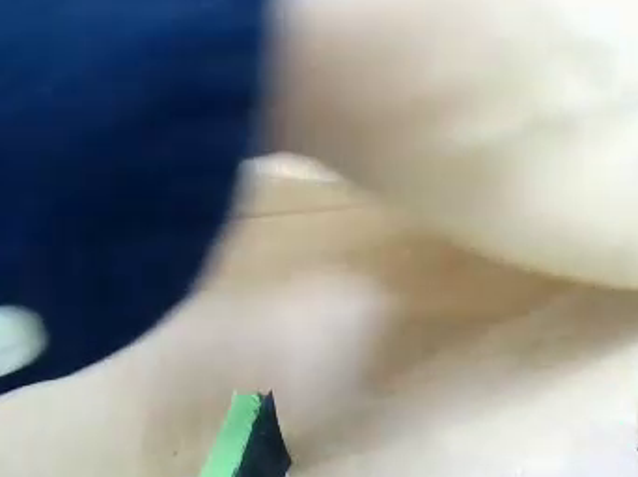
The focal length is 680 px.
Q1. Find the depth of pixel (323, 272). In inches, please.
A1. about 7.4 inches

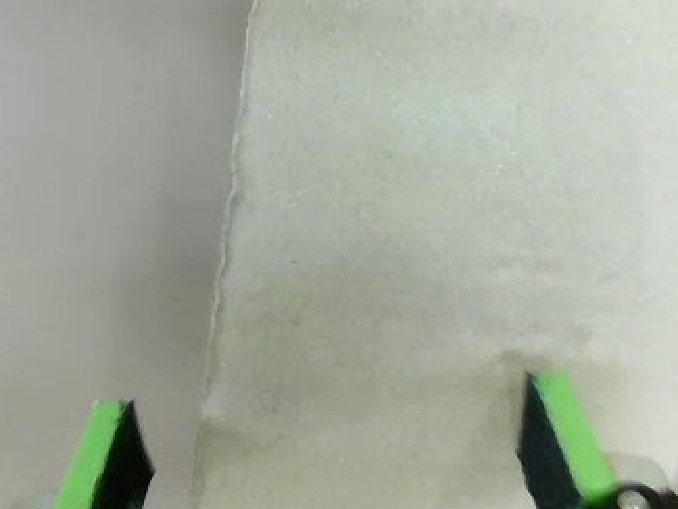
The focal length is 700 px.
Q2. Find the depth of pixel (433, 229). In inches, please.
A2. about 5.5 inches

